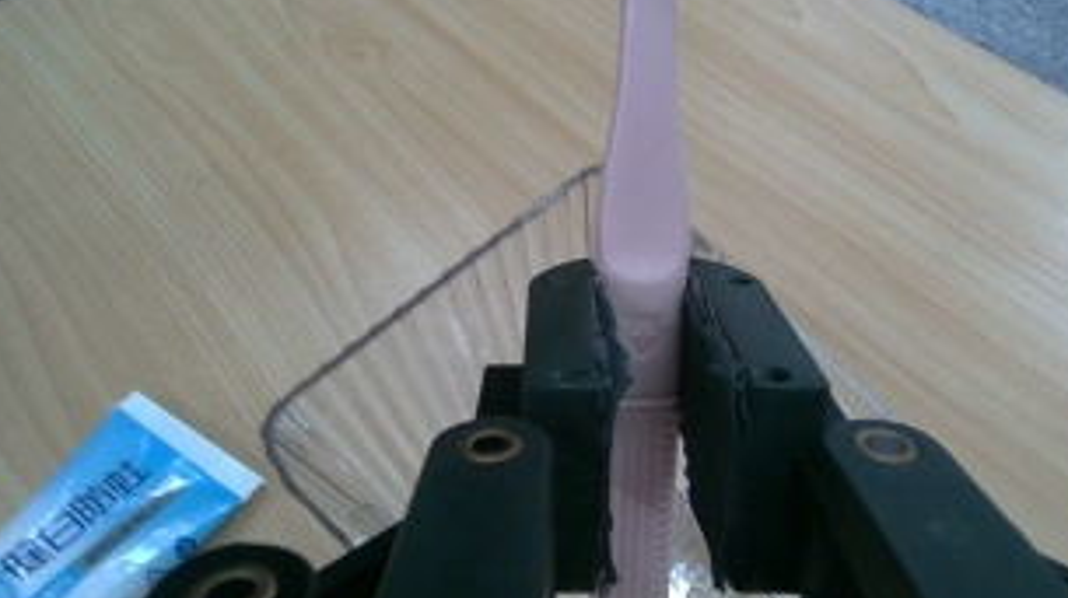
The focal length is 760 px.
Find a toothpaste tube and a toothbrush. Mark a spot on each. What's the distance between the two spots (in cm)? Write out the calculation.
Toothpaste tube: pixel (145, 494), depth ~ 23.2 cm
Toothbrush: pixel (642, 229), depth ~ 9.3 cm
Offset across the image ~ 15.7 cm
Depth offset = 23.2 - 9.3 = 13.9 cm
Total distance = sqrt(offset across the image**2 + depth offset**2) = sqrt(15.7**2 + 13.9**2) = 21.0 cm
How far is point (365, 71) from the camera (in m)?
0.342
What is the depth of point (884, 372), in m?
0.258
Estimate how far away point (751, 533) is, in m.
0.077
